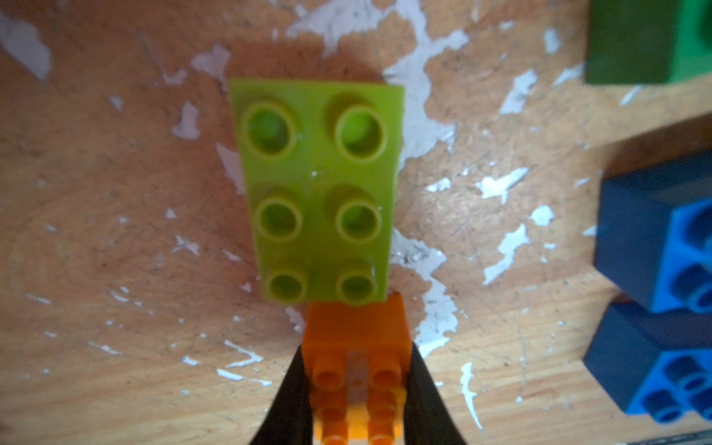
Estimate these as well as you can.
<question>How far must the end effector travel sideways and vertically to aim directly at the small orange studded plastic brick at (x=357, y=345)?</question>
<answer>0.1 centimeters left and 2.6 centimeters up</answer>
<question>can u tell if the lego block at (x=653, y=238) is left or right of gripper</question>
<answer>right</answer>
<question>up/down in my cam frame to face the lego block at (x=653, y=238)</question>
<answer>up</answer>
